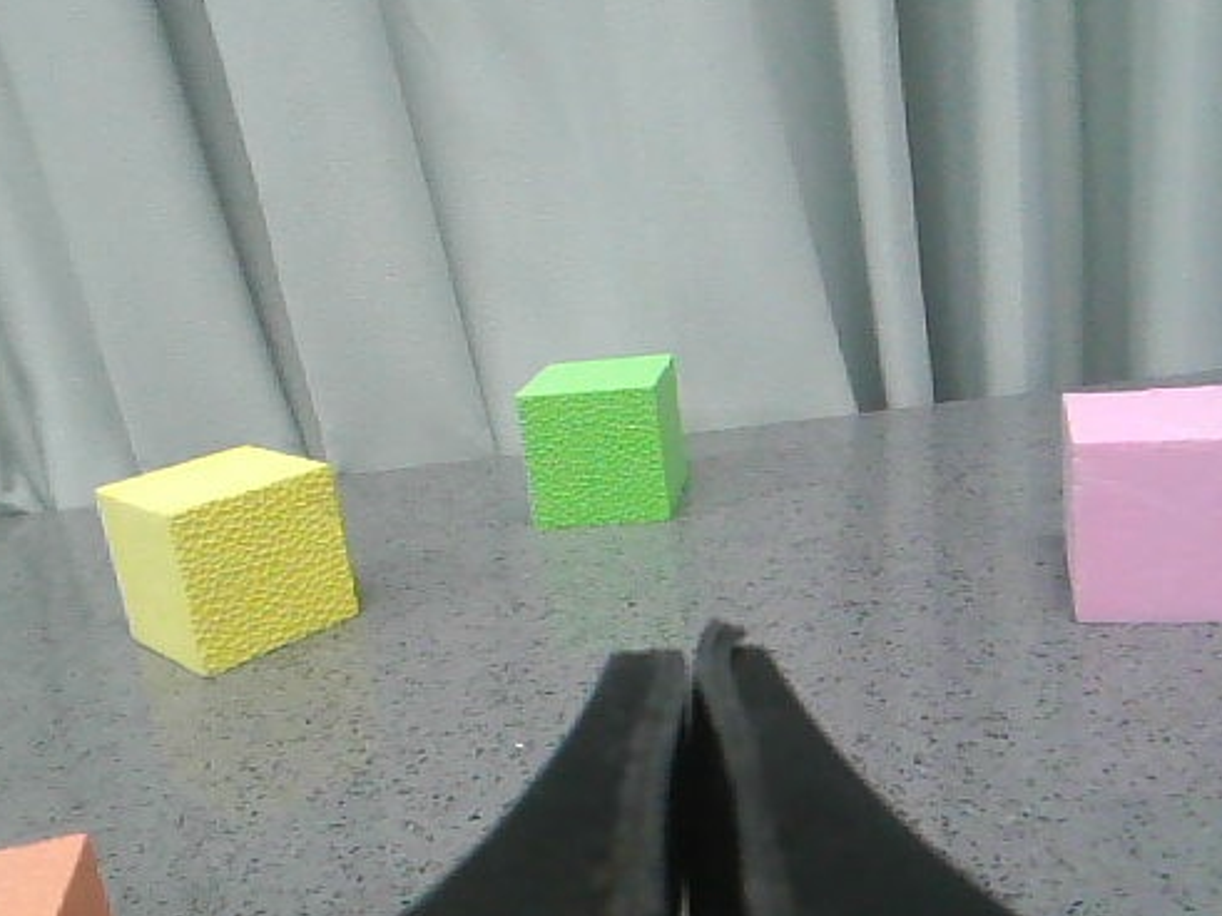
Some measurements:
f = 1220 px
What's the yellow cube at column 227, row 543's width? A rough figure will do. My estimate is 8 centimetres.
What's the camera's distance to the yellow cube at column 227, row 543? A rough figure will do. Close to 42 centimetres.
